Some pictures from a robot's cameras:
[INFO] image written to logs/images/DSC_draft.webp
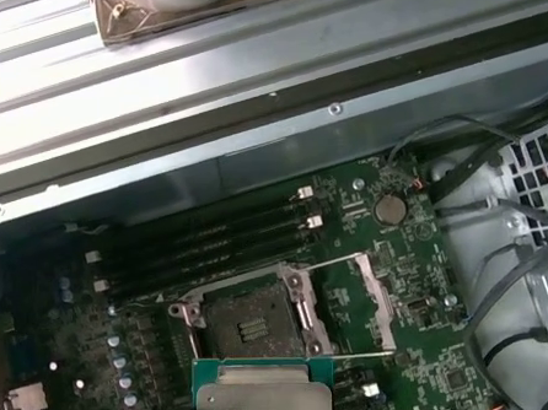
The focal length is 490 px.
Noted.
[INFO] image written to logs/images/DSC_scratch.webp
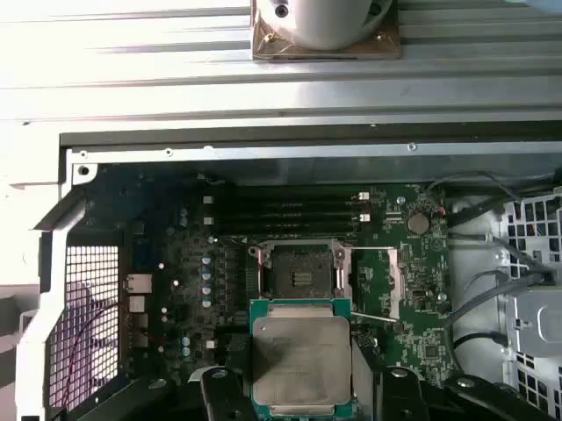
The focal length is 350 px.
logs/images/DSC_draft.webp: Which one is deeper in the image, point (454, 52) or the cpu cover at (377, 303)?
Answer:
the cpu cover at (377, 303)
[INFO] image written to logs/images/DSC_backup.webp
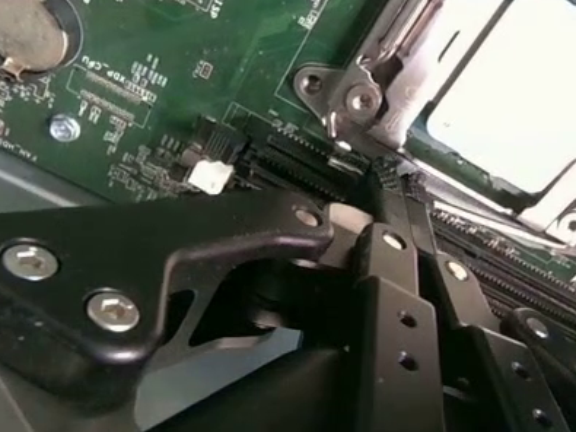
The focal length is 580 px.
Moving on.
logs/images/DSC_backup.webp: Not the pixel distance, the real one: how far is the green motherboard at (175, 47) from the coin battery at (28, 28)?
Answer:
3.4 centimeters
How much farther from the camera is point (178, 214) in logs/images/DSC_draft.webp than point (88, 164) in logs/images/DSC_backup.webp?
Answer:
16.4 centimeters
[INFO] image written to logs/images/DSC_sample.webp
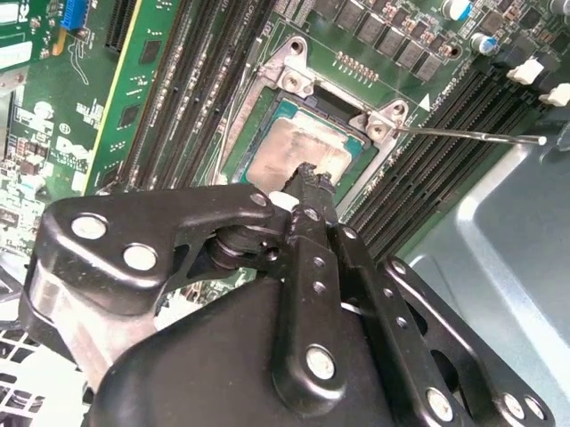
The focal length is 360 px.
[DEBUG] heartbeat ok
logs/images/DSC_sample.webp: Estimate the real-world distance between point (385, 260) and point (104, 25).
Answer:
14.9 centimeters
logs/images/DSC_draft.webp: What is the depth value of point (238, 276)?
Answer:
33.0 centimeters
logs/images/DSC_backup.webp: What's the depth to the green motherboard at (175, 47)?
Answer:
14.9 centimeters
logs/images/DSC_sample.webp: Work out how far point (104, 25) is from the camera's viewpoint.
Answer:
14.9 centimeters
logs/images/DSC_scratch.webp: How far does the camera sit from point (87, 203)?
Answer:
22.0 centimeters
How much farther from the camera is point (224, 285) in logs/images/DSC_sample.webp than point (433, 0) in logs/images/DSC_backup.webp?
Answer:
10.5 centimeters
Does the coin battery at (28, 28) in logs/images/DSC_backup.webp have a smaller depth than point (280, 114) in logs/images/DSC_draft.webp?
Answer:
yes
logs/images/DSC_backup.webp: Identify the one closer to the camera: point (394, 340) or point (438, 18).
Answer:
point (394, 340)
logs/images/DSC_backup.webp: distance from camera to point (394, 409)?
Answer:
7.0 centimeters
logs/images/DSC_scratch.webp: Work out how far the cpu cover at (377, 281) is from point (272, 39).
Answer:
27.5 centimeters
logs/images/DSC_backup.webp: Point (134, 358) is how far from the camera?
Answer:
6.8 centimeters
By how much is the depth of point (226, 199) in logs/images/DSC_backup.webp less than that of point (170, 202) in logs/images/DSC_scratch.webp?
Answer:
24.3 centimeters
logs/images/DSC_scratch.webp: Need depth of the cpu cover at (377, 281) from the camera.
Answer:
33.7 centimeters
